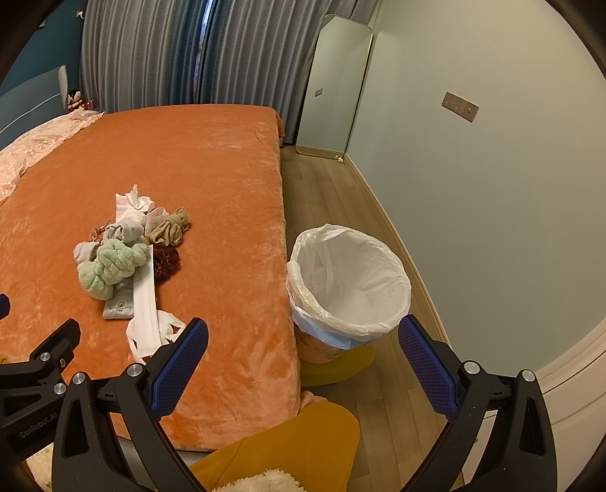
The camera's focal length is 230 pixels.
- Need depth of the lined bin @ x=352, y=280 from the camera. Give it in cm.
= 59.5
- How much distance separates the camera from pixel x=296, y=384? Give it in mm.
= 324
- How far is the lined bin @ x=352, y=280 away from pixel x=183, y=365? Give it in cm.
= 54.2
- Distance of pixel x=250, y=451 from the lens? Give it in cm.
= 22.5
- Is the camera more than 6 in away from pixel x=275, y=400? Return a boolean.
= true
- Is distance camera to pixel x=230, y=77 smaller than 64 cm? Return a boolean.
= false
